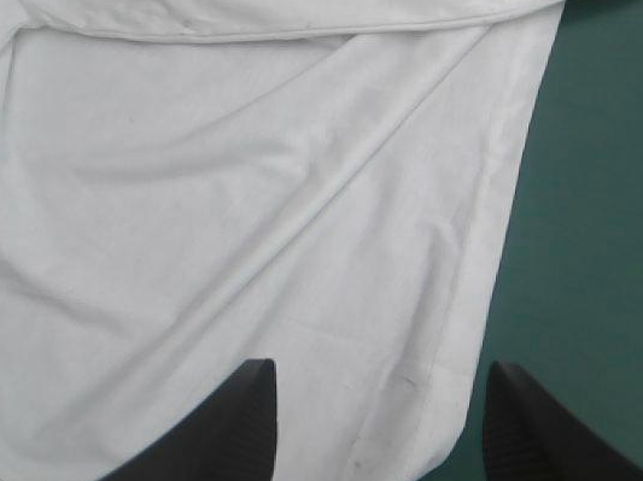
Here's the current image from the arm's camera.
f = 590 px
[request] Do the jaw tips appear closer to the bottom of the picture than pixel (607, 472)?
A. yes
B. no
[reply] B.
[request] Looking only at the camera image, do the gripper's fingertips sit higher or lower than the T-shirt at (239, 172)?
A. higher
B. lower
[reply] B.
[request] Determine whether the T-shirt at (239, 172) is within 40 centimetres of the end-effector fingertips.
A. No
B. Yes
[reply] B.
